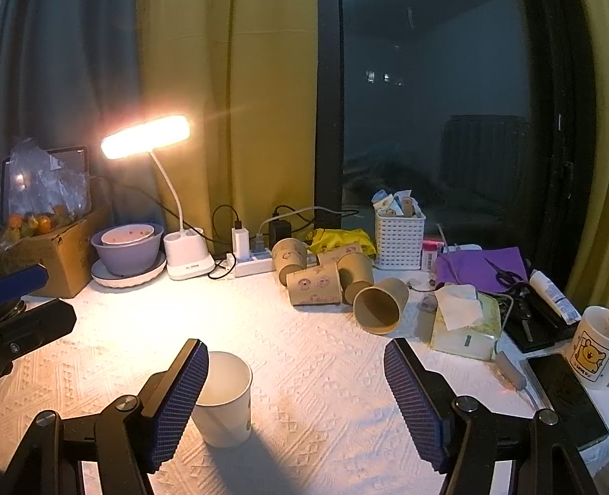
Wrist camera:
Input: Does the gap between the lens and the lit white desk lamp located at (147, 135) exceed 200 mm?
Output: yes
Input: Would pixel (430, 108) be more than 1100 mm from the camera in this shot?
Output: no
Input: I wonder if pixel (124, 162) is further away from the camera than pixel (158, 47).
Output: yes
